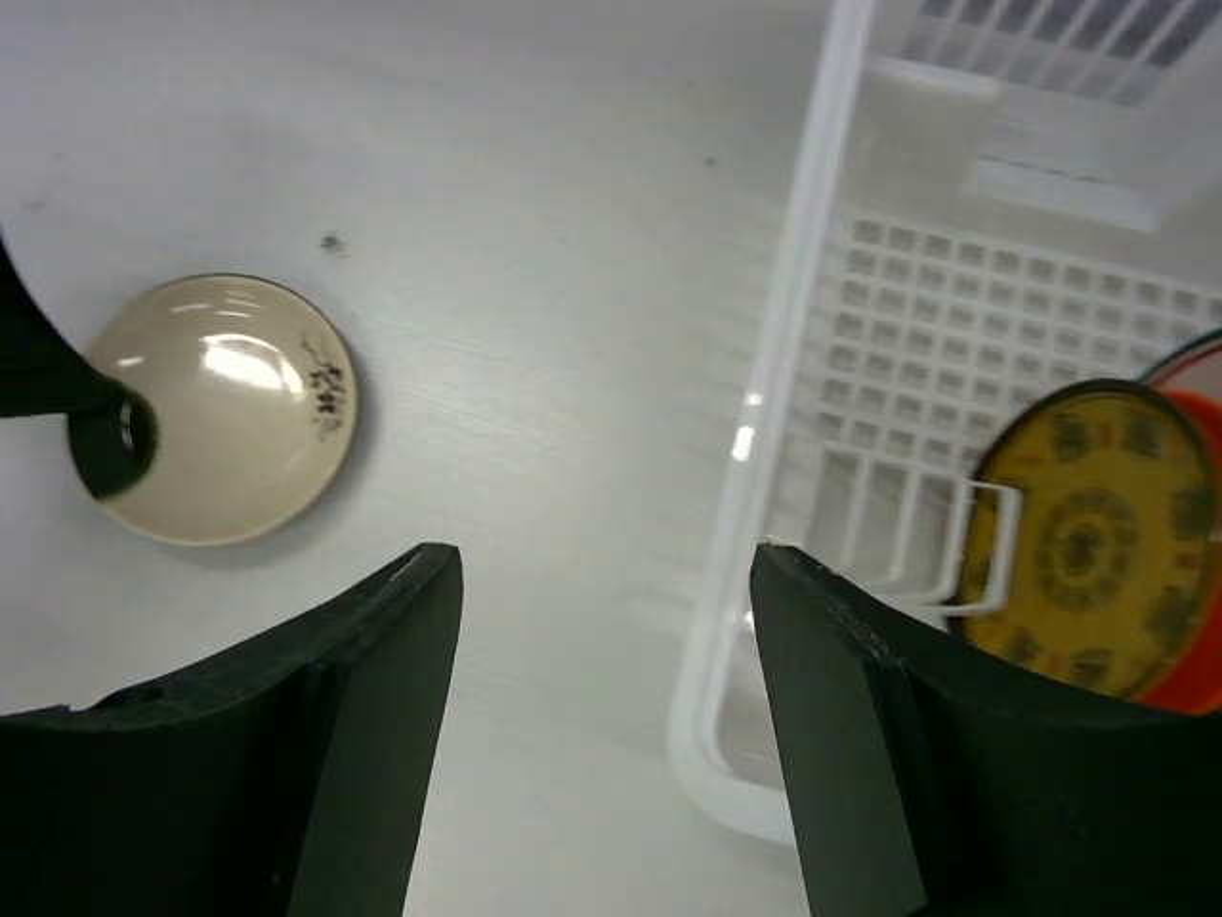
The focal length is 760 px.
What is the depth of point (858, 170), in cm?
40.5
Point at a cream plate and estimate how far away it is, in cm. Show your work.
Location: (243, 373)
Edges: (212, 276), (237, 541)
Size in the image = √((237 − 212)² + (541 − 276)²) = 266 px
Actual size ≈ 15.5 cm
Depth = focal length × actual size / size in the image = 760 × 15.5 / 266 = 44.3 cm
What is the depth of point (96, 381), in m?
0.392
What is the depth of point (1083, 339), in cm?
41.3
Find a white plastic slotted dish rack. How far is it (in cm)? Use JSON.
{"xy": [1003, 234], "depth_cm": 42.1}
